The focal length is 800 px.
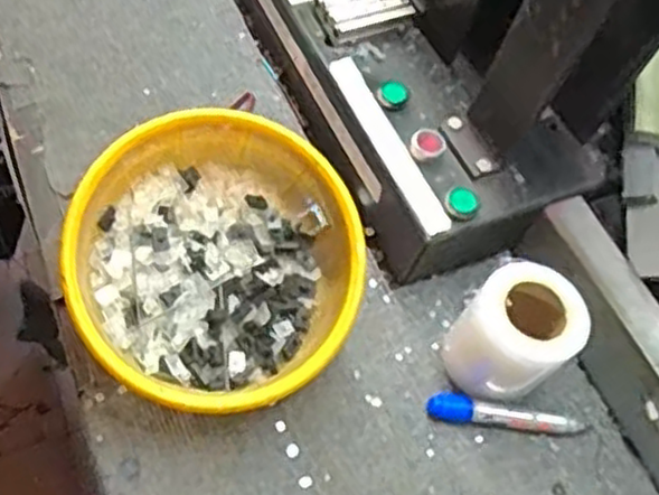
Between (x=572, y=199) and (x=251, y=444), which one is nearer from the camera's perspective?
(x=251, y=444)

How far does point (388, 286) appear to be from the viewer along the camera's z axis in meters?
0.741

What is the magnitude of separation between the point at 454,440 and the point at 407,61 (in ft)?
1.113

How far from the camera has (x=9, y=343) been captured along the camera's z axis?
1568 mm

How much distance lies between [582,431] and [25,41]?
0.640m

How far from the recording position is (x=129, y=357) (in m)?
0.633

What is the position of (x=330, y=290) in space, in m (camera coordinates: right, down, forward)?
(-0.002, 0.035, 0.680)

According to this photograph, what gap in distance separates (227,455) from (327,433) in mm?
82

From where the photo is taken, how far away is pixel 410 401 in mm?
693

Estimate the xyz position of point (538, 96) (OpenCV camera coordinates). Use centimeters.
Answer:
(15.4, -11.5, 63.2)

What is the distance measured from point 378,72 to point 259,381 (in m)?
0.311

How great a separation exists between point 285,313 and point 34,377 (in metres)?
1.037

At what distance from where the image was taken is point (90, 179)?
0.610 m

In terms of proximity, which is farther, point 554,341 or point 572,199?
point 572,199

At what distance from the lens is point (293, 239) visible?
2.231 feet

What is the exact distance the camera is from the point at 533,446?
69.4 cm

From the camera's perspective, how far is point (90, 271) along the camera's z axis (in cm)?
63.8

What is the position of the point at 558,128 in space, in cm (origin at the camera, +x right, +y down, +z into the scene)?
(20.3, -11.0, 76.5)

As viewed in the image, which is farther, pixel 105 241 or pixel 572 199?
pixel 572 199

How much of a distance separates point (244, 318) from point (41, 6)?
0.438 meters

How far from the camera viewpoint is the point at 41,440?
1470mm
